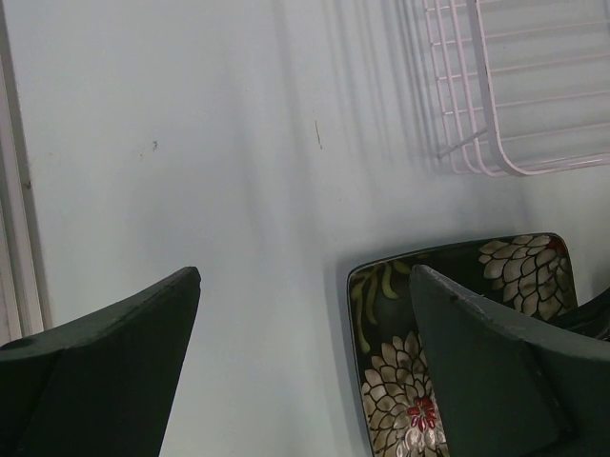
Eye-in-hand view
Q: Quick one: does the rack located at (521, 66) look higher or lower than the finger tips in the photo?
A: higher
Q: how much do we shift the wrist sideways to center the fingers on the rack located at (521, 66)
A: right: 20.0 centimeters
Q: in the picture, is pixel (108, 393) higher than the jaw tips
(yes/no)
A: no
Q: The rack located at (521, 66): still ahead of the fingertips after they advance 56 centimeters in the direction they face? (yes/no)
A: no
